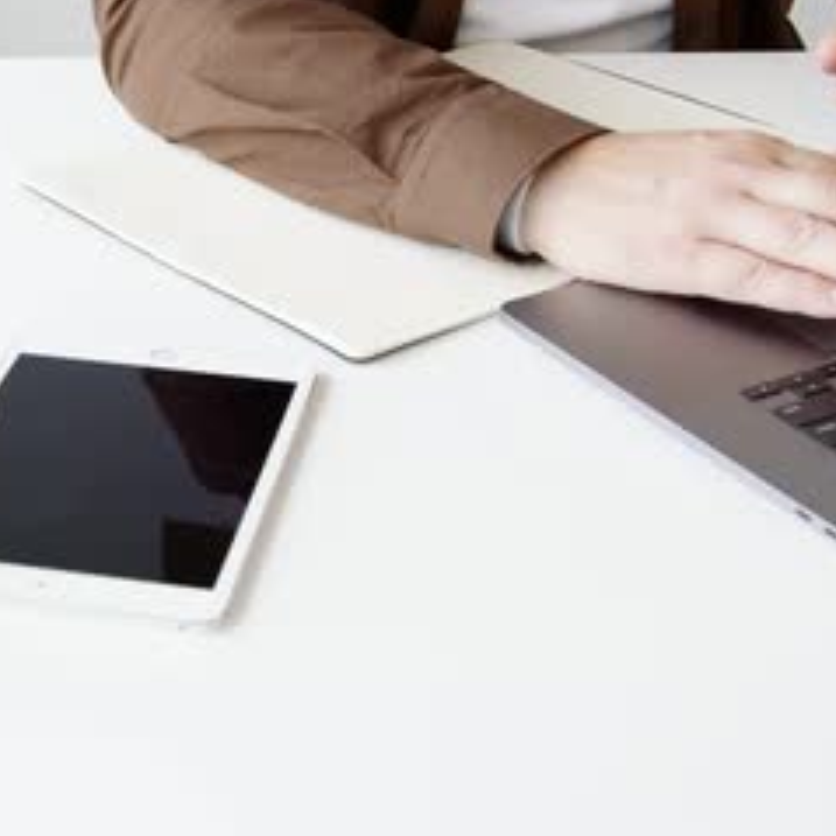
- Is it the paper document or the white tablet that's closer to the camera? Return JSON.
- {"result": "white tablet"}
- Measure the paper document for me, longest side. Use metres. Return JSON.
- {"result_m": 0.314}
- What's the spatial distance between the paper document seen at (334, 250) and the white tablet seen at (103, 484)? Use metres. Return JSON.
- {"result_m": 0.238}
